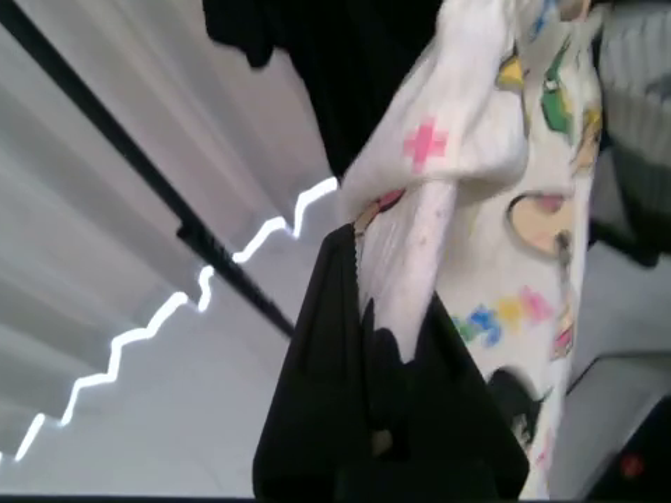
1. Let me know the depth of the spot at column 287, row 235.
approx. 157.1 centimetres
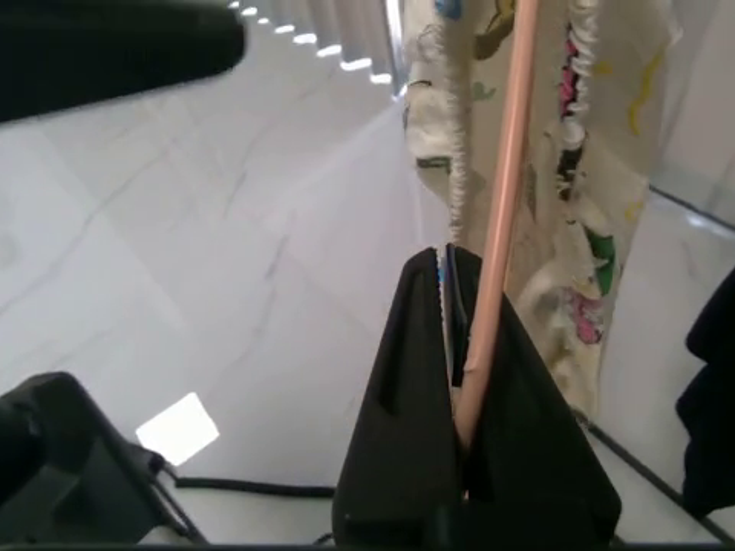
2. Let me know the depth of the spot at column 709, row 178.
approx. 125.6 centimetres
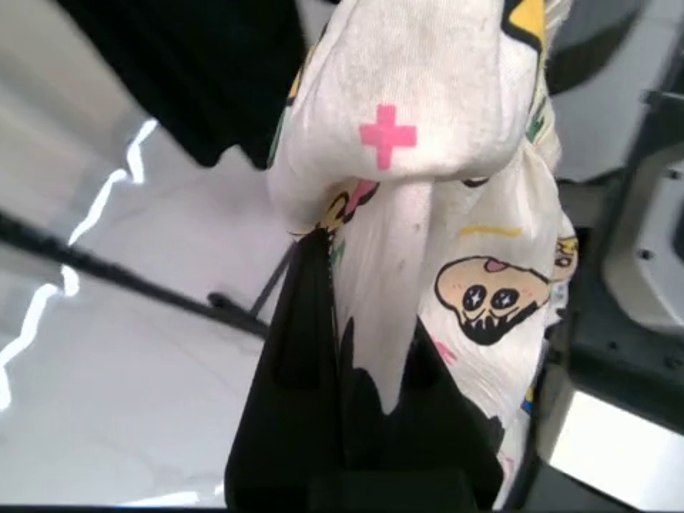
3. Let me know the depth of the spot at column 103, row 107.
approx. 136.0 centimetres
